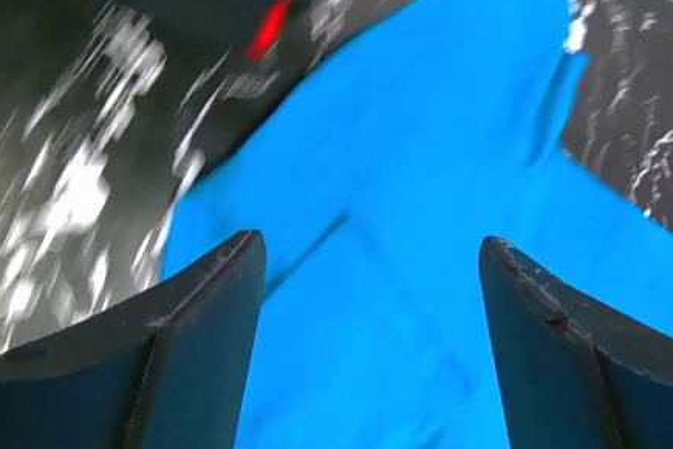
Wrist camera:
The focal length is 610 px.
The fingertips would come level with the blue cloth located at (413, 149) after a forward move of 195 millimeters.
The horizontal offset in the image from the tool tip to the blue cloth is 24 millimeters right.
